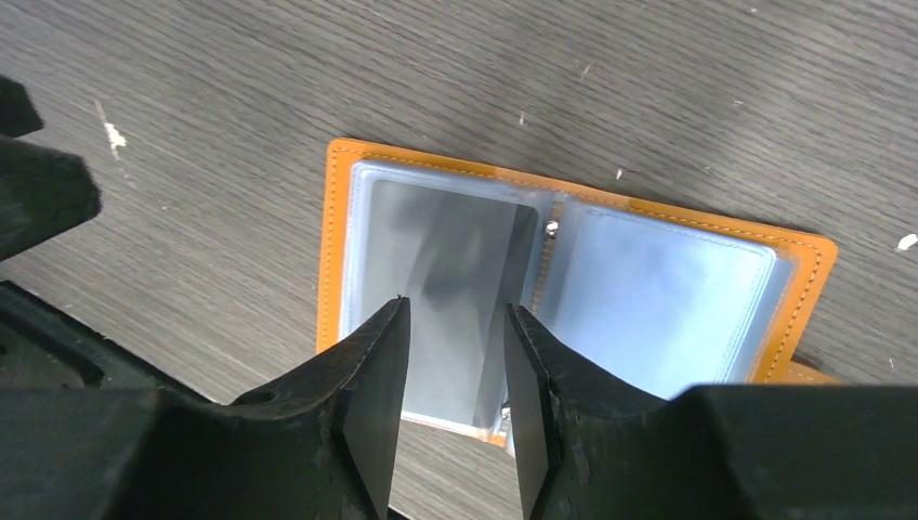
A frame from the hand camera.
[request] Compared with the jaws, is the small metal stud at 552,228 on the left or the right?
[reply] My answer: right.
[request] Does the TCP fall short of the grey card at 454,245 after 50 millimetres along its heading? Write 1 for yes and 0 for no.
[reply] 0
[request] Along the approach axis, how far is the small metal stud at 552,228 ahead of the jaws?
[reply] 0.8 inches forward.
